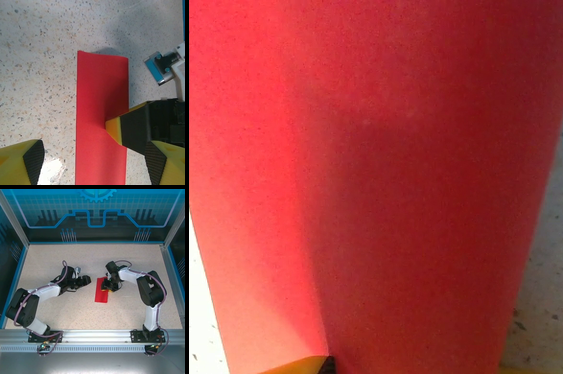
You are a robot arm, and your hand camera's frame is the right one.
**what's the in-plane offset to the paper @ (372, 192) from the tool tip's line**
0.5 centimeters left; 4.9 centimeters up

